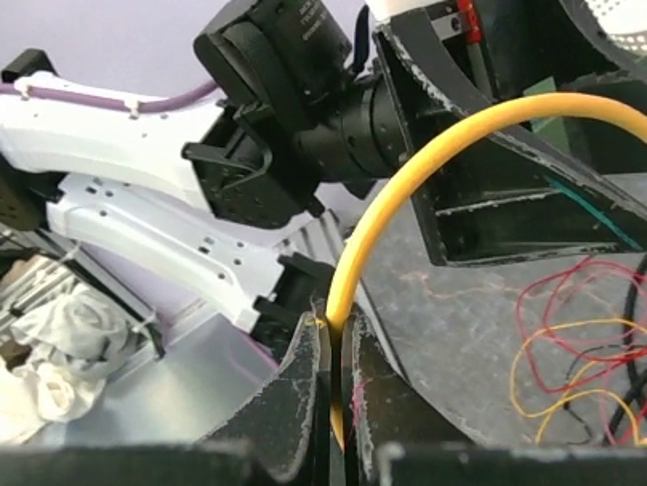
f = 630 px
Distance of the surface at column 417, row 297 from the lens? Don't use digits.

Twenty-six inches.

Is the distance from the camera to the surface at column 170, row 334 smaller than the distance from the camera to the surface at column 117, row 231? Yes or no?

No.

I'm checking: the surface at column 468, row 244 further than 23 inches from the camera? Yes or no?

No.

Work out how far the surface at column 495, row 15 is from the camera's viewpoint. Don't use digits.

Eleven inches.

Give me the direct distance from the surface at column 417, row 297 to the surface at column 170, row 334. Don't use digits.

Sixteen inches.

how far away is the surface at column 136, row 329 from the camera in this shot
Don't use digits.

Thirty-five inches.

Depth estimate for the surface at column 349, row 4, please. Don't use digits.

Twenty-nine inches.

